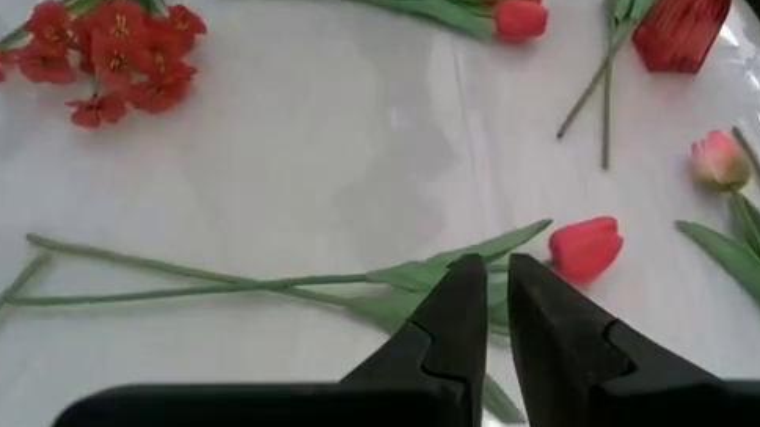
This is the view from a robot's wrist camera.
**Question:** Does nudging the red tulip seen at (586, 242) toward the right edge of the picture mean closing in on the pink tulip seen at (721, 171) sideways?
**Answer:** yes

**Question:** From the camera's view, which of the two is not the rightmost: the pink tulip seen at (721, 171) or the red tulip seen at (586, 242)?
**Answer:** the red tulip

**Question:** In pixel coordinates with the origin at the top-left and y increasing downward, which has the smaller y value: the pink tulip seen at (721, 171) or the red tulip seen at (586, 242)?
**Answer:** the pink tulip

